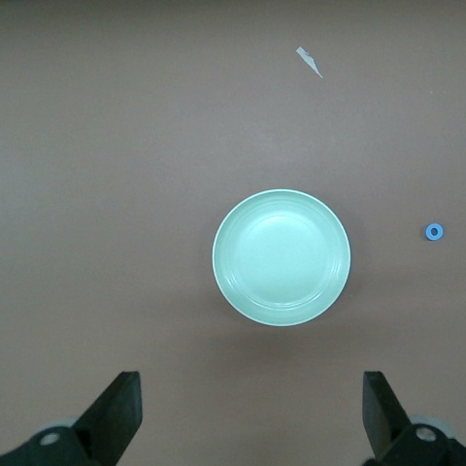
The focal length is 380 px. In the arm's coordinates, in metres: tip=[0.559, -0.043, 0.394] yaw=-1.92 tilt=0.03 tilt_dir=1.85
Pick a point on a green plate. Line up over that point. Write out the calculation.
Green plate: at (282, 256)
Where the gripper would land: (277, 250)
Offset right in the image ≈ 0.007 m
Offset up in the image ≈ -0.009 m
Image right, in the arm's axes = (cos(yaw), sin(yaw)) = (cos(-1.92), sin(-1.92)) = (-0.342, -0.940)
Image up, in the arm's axes = (-sin(yaw), cos(yaw)) = (0.940, -0.342)
Move = offset right * image right + offset up * image up = 0.007 * (-0.342, -0.940) + (-0.009) * (0.940, -0.342) = (-0.011, -0.004) m
Goal = tip + move = (0.559, -0.043) + (-0.011, -0.004) = (0.548, -0.047) m
Length of the move = sqrt((-0.011)^2 + (-0.004)^2) = 0.012 m
Already lined up (within 0.02 m)? 0.012 < 0.02, so yes
